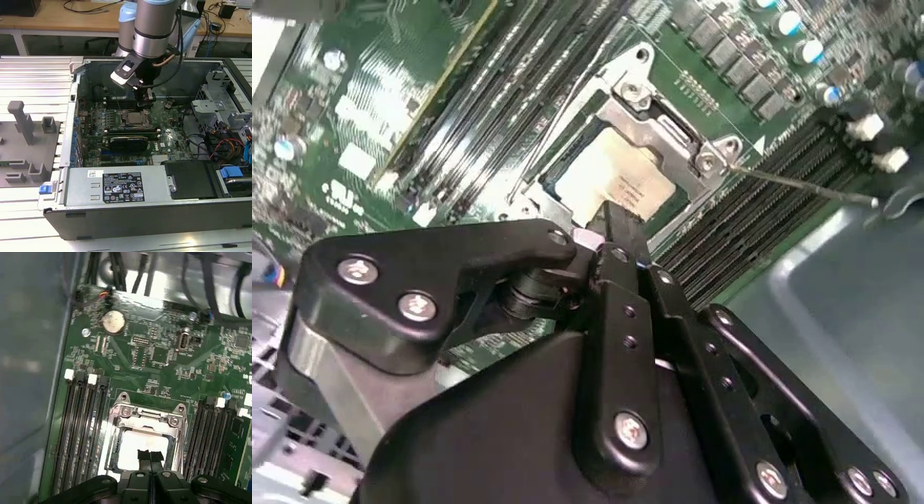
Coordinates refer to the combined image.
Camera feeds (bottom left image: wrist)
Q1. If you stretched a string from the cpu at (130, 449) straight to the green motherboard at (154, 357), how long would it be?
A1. 90 mm

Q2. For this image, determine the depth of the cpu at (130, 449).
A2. 195 mm

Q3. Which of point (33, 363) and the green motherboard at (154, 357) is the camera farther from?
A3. The green motherboard at (154, 357)

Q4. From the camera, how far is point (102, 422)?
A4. 202 mm

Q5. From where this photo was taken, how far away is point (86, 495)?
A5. 94 mm

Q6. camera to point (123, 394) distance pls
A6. 201 mm

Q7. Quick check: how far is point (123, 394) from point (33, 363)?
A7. 84 mm

